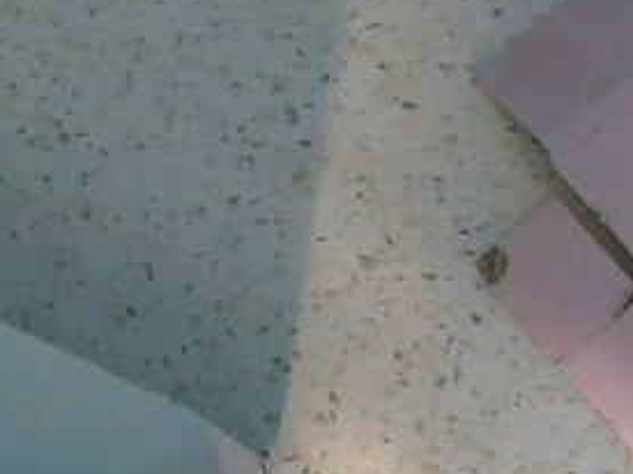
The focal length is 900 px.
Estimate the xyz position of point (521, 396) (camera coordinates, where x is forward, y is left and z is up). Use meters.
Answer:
(0.211, -0.045, -0.036)

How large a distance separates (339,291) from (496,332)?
3.7 cm

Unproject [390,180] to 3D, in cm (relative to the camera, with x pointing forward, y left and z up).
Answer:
(21.9, -1.7, 1.4)

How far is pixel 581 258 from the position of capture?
0.209 metres

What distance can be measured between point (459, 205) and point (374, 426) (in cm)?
5.5

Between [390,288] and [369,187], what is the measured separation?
25mm

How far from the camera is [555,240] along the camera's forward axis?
0.211m

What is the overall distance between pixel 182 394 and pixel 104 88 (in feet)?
0.262

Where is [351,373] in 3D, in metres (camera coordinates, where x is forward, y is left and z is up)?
(0.213, -0.007, -0.032)

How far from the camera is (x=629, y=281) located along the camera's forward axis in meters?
0.205

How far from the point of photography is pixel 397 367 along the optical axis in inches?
8.39

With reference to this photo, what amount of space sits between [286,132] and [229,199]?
2.2 cm

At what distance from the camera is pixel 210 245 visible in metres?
0.219

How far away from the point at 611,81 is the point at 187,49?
3.95 inches

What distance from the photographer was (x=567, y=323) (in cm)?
20.9

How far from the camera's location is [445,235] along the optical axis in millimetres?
217

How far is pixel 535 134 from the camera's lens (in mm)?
207

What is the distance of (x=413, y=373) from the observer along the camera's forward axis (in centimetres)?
21.3
